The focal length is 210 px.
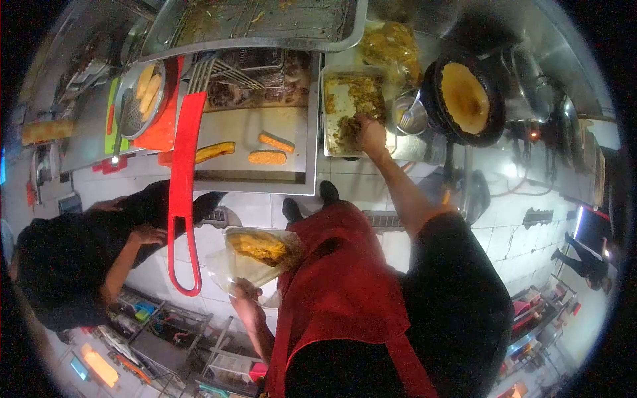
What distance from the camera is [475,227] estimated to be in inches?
57.68

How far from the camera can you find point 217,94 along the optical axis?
1.731 feet

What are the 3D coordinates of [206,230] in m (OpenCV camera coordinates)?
(-0.839, 0.235, 1.429)

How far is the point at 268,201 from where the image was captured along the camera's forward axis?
1.415m

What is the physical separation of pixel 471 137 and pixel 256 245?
73.2 cm

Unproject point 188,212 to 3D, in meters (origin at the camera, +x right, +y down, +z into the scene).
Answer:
(-0.124, 0.013, 0.174)

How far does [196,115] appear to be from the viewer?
17.3cm

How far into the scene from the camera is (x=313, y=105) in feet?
1.413

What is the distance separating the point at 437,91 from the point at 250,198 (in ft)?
4.364

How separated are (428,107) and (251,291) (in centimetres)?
73.4

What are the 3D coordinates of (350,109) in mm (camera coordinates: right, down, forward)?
(121, -306, 640)

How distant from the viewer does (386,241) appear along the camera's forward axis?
1.424m

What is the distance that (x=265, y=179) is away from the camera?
0.551 meters

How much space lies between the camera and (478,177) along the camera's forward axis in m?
0.864

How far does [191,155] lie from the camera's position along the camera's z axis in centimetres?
17.5
